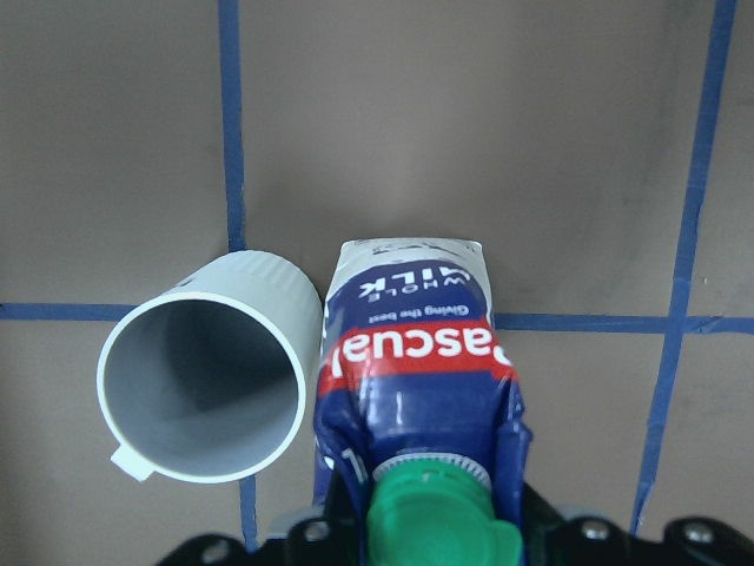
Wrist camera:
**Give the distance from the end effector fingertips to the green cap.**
0.036 m

